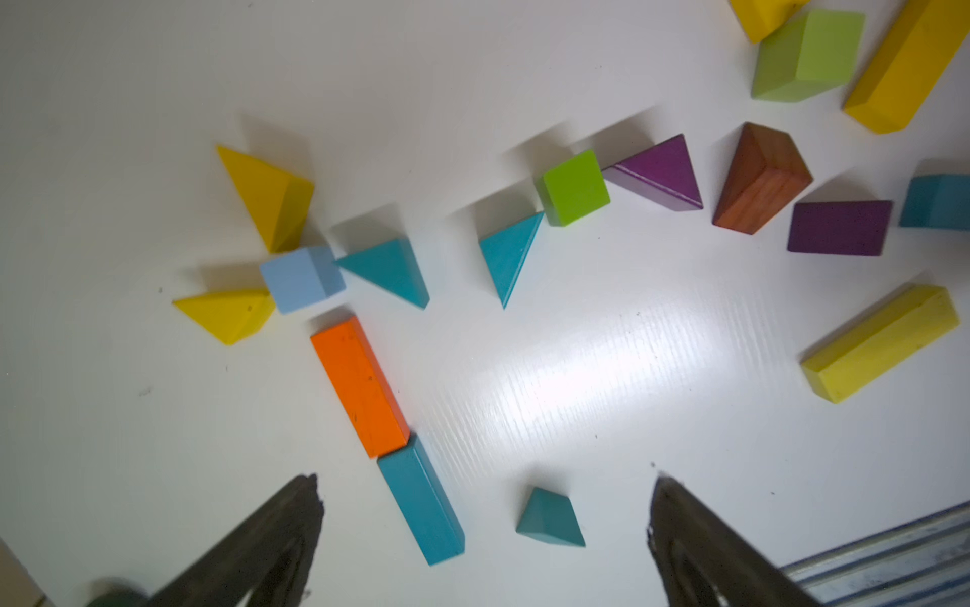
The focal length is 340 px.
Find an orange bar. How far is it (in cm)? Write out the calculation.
Pixel: (345, 352)
Endpoints: (332, 326), (392, 451)
Apparent size = sqrt((392 - 332)^2 + (451 - 326)^2) = 139 px
Actual size: about 8.9 cm
Depth = focal length * actual size / apparent size = 340 * 8.9 / 139 = 21.8 cm
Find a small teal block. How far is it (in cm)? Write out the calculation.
Pixel: (409, 475)
Endpoints: (398, 450), (450, 558)
Apparent size = sqrt((450 - 398)^2 + (558 - 450)^2) = 120 px
Actual size: about 8.9 cm
Depth = focal length * actual size / apparent size = 340 * 8.9 / 120 = 25.2 cm
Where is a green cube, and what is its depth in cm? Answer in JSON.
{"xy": [806, 57], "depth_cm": 17.3}
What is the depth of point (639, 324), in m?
0.229
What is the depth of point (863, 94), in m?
0.196
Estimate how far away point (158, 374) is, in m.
0.233
